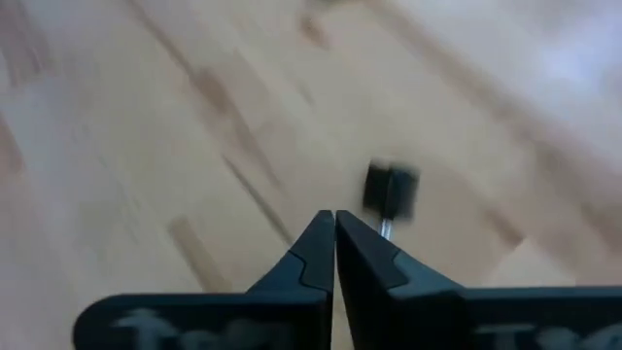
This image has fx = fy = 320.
> Which of these two is further from the camera: the point at (x=586, y=46), the point at (x=442, y=262)?
the point at (x=586, y=46)
> how far away is the point at (x=414, y=284) from the camera in this shot
6.0 centimetres
> The point at (x=544, y=205) vs the point at (x=376, y=253), which is nearer the lens?
the point at (x=376, y=253)
> What's the distance from my viewpoint to the point at (x=545, y=241)?
14.4 centimetres
> Distance of the point at (x=327, y=255) from the lens?
7.3 centimetres
> Can you estimate how far the point at (x=327, y=255) is from the point at (x=545, y=241)?
12.6 centimetres
> Checking: how far is the point at (x=544, y=205) from the point at (x=586, y=46)?
9.3 centimetres
